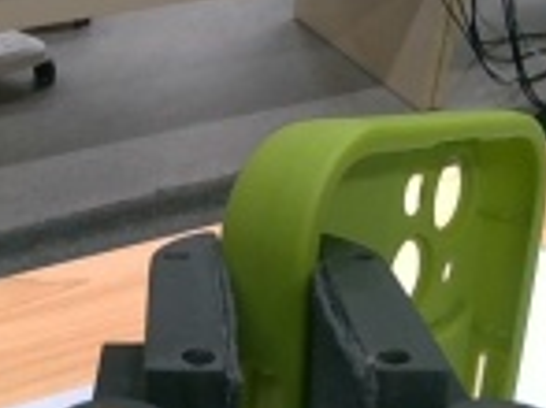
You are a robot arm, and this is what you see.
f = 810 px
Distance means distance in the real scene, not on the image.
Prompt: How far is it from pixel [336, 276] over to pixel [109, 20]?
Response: Approx. 83.5 inches

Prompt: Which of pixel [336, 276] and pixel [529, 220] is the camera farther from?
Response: Pixel [529, 220]

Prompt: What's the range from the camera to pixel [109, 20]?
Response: Approx. 83.1 inches

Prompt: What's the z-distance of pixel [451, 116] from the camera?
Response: Approx. 4.9 inches

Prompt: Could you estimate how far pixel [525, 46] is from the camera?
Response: Approx. 72.2 inches

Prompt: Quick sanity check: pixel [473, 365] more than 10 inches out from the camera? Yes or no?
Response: No

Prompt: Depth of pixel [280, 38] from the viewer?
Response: Approx. 81.1 inches

